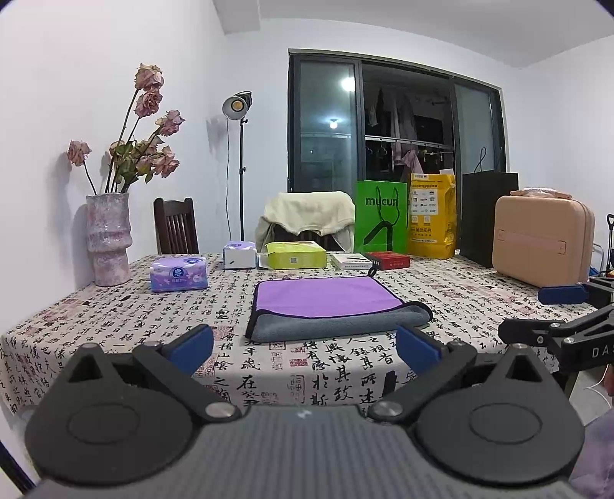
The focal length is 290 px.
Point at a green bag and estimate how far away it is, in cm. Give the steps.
Position in the image: (380, 217)
Edges: (355, 216), (407, 217)
Size in pixels = sqrt((407 - 355)**2 + (217 - 216)**2) = 52 px
Real size ~ 18.5 cm
Distance = focal length * real size / size in pixels = 290 * 18.5 / 52 = 103.2 cm
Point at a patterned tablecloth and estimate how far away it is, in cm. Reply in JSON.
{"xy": [115, 326], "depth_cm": 40.6}
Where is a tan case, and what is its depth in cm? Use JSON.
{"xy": [541, 240], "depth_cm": 52.8}
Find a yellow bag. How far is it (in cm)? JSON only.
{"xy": [432, 215], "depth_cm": 94.5}
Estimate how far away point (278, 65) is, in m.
2.096
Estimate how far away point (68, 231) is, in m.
0.544
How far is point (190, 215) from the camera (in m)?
1.469
